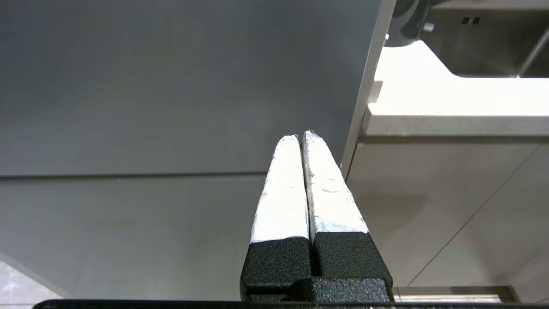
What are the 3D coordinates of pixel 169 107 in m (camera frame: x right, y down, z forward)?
(-0.114, -0.054, 0.303)

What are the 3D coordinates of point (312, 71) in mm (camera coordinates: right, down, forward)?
(37, -86, 277)

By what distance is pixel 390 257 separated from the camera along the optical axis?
2.591ft

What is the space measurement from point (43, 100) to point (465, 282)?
1.223 m

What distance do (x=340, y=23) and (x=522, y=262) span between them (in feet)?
3.328

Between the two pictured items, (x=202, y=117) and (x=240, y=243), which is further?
(x=240, y=243)

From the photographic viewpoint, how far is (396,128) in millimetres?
422

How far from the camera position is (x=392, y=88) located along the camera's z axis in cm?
45.3

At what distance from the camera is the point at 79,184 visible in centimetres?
39.5

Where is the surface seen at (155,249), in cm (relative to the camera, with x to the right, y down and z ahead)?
(-23.5, 18.0, 55.0)

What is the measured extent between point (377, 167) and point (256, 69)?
0.328 m

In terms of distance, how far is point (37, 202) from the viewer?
0.424 metres

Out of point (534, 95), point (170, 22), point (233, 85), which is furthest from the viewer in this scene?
point (534, 95)

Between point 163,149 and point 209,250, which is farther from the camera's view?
point 209,250

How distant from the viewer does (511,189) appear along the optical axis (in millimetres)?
568

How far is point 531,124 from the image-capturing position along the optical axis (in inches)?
16.67

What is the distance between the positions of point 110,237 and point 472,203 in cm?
73.8

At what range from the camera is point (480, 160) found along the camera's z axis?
19.79 inches

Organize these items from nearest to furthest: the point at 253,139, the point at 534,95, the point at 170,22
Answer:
1. the point at 170,22
2. the point at 253,139
3. the point at 534,95

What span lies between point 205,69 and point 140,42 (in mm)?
60

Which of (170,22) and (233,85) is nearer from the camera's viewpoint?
(170,22)

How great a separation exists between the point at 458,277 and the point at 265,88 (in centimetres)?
100.5

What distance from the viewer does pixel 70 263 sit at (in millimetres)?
586
